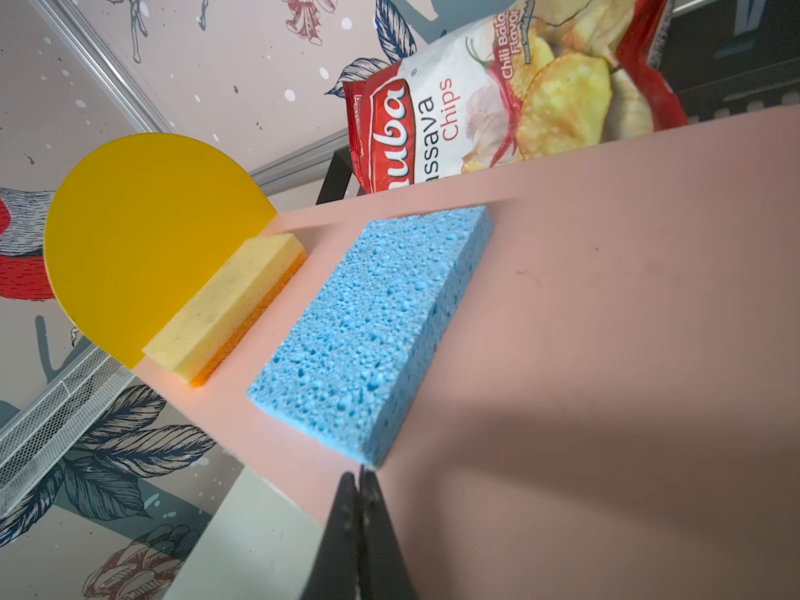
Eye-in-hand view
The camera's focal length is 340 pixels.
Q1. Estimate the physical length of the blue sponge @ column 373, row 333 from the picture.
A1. It measures roughly 11.8cm.

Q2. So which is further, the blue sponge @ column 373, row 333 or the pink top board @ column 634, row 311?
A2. The blue sponge lies farther out.

